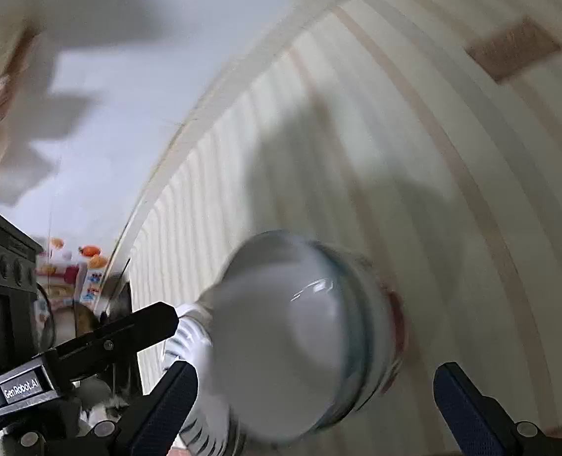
Query: Taking 900mm as the threshold, is the white wall at (119, 107) beyond it from the camera? Reply YES or NO.
Result: NO
Query: Taking 220mm as the threshold, is the point at (69, 188) beyond it from the camera? Reply YES or NO.
Result: YES
Query: Taking 400mm as the threshold, is the point at (362, 431) beyond it from the camera? Reply YES or NO.
Result: NO
Query: Taking 300mm as the threshold, is the point at (140, 134) beyond it from the camera? Reply YES or NO.
Result: YES
